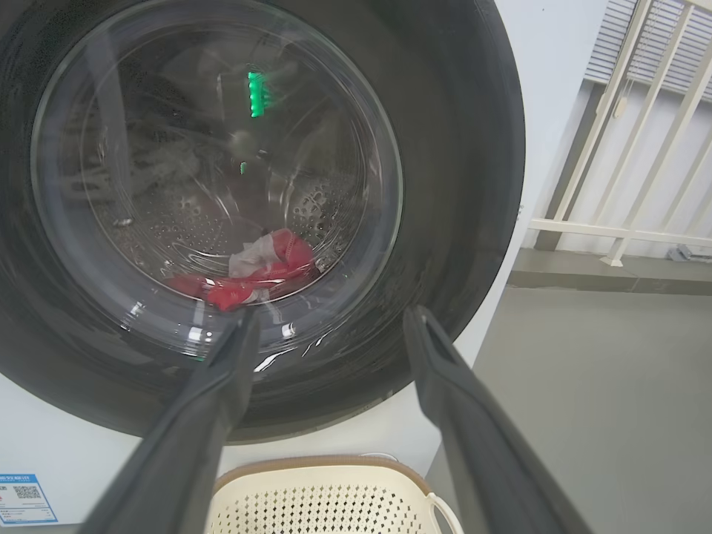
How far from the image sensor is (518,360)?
1052 mm

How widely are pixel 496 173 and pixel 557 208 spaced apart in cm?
140.8

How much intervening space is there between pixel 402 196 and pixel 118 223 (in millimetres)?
315

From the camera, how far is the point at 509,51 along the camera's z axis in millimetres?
270

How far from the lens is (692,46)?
1264 mm

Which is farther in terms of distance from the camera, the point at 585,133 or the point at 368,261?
the point at 585,133

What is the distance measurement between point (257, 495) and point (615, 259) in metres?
1.672

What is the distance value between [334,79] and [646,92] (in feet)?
5.147

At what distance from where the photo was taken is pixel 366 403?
407mm

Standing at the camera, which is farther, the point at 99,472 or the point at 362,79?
the point at 99,472

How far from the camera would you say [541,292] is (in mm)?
1507

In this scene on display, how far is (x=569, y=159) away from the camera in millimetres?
1437

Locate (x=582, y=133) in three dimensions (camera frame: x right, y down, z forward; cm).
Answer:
(84.6, -49.8, 140.4)

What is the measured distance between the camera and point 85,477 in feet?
1.479

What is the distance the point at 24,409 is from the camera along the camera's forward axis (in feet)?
1.257

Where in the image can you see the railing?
(673, 149)

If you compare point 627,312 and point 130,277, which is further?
point 627,312

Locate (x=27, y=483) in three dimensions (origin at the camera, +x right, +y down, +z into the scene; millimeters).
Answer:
(-455, 301, 439)
